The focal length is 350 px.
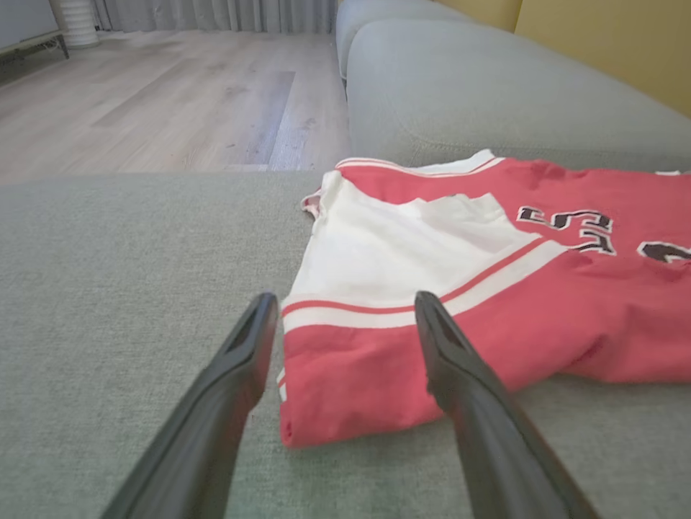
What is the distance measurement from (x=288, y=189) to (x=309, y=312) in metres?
0.167

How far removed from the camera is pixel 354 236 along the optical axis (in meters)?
0.197

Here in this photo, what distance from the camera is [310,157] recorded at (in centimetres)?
119.2

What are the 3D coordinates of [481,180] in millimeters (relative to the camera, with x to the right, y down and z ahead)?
(108, -63, 284)

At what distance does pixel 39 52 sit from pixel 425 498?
3.326 meters

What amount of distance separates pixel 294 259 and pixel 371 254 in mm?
47

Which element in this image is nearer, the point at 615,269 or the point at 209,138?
the point at 615,269

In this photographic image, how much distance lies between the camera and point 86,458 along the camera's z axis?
0.119 m

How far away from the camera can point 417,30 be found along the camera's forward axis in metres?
1.002

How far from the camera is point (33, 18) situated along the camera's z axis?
1863 mm

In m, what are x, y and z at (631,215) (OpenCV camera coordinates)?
(0.206, -0.032, 0.251)

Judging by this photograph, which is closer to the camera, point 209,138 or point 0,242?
point 0,242

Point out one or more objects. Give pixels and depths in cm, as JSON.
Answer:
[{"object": "garment", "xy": [350, 389], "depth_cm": 12.0}]

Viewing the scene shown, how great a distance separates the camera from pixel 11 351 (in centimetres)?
15.3

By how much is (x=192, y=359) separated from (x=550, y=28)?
4.588ft

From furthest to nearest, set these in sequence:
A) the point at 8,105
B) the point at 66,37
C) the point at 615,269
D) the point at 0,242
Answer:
the point at 66,37 > the point at 8,105 > the point at 0,242 > the point at 615,269

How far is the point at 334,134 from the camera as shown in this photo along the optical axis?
134.7 centimetres

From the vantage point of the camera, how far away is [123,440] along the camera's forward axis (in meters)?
0.124
